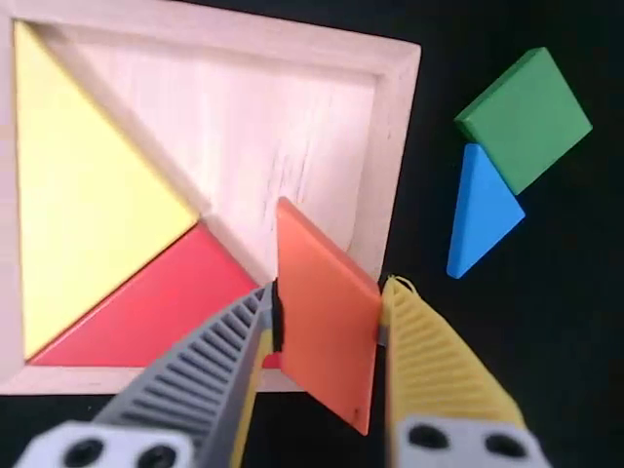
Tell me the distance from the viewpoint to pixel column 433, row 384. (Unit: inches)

~3.5 in.

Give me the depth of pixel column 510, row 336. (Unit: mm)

~179 mm.

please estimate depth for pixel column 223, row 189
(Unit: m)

~0.139 m.

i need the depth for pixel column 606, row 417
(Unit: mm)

~202 mm.

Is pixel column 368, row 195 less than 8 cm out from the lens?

Nope.

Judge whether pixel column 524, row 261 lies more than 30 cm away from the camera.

Nope.

